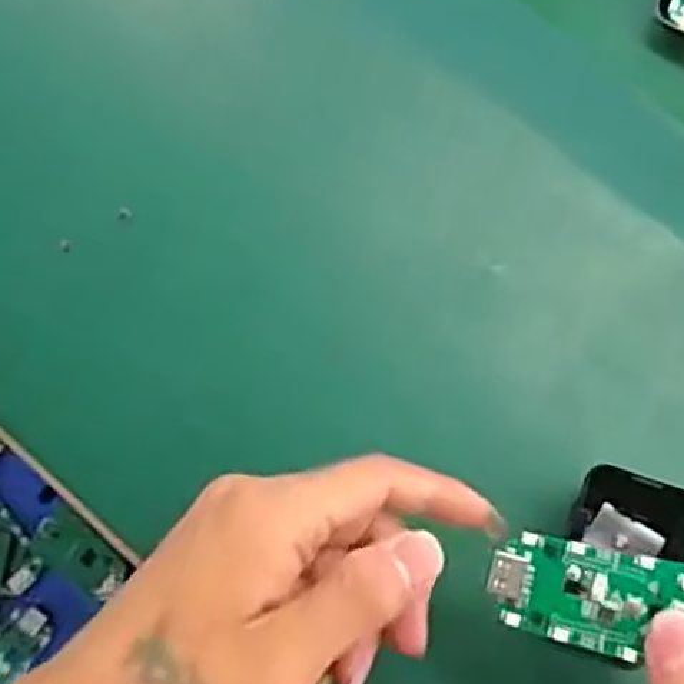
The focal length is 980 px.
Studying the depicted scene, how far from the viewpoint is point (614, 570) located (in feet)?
1.00

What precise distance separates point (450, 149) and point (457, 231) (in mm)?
43

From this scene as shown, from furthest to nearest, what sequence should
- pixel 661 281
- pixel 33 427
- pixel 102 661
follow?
pixel 33 427, pixel 661 281, pixel 102 661

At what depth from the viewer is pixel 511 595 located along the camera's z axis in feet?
1.01

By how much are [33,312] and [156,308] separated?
0.06 m

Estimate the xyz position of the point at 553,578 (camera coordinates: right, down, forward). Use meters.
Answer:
(0.067, 0.075, 0.310)

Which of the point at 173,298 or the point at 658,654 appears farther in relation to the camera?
the point at 173,298

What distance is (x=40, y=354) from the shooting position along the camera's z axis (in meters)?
0.48

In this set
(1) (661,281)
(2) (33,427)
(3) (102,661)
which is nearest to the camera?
(3) (102,661)

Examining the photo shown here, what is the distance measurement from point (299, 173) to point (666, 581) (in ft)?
0.96

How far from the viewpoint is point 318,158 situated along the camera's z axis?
51.3 cm

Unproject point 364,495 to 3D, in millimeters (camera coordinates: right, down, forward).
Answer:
(8, 46, 301)

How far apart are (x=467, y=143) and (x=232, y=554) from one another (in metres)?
0.28

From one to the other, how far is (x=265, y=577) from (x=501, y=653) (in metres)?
0.45

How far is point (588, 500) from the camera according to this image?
368mm

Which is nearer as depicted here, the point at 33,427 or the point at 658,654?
the point at 658,654

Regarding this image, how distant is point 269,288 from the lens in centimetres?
51.4

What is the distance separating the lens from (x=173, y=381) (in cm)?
51.2

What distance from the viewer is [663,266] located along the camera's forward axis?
1.344 feet

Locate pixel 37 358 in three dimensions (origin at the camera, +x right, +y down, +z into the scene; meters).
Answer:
(-0.141, 0.006, 0.483)

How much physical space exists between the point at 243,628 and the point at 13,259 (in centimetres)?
25.9

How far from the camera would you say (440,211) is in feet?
1.64
